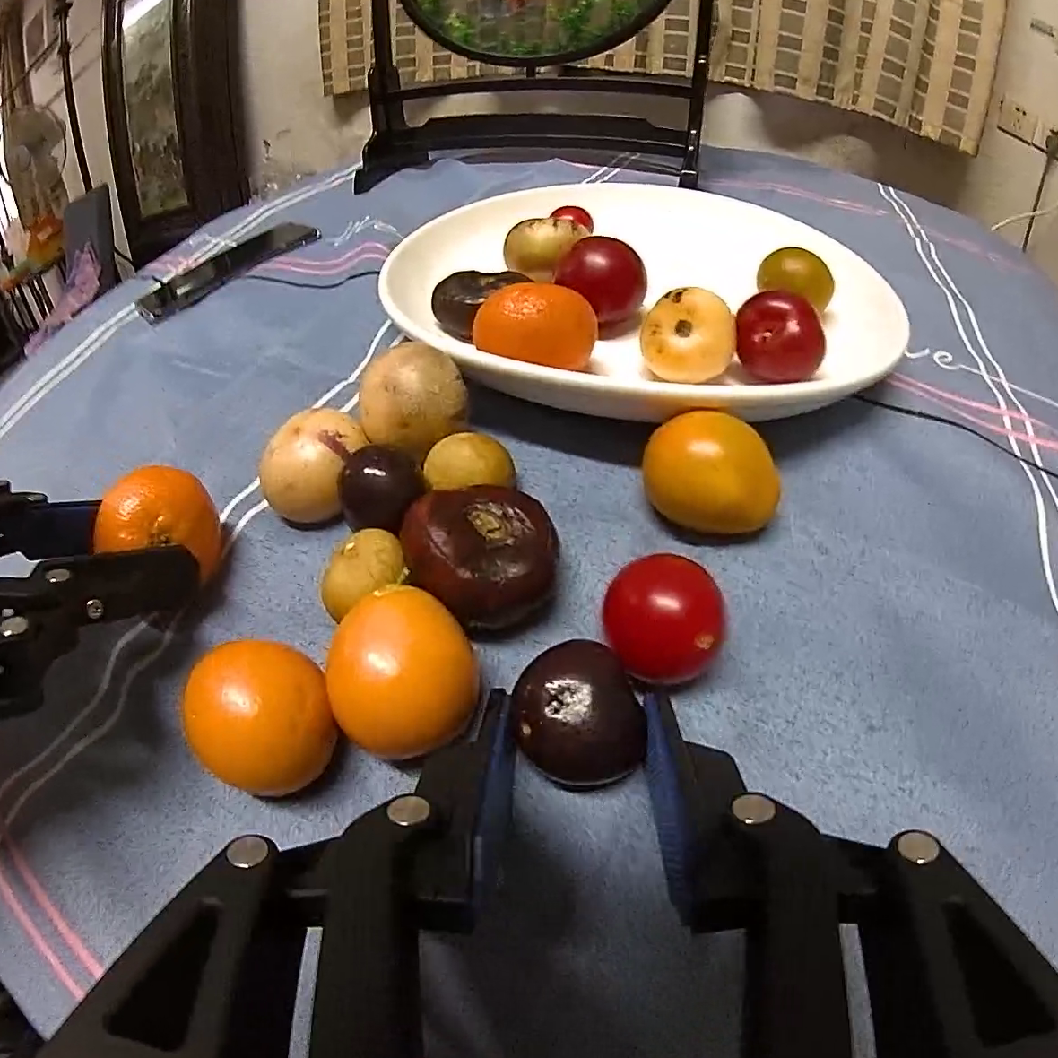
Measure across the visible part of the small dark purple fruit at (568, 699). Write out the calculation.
Physical size ≈ 3.2 cm
Endpoints: (548, 649), (603, 786)
Size in pixels = √((603 - 548)² + (786 - 649)²) = 148 px
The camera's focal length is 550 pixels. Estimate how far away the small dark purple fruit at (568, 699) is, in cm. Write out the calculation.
Depth = focal length · physical size / size in pixels = 550 · 3.2 / 148 = 11.9 cm
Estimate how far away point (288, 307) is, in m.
0.271
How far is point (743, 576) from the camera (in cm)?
15.8
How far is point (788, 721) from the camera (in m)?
0.129
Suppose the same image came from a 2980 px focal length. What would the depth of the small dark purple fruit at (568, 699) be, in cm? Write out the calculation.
Depth = focal length · physical size / size in pixels = 2980 · 3.2 / 148 = 64.4 cm
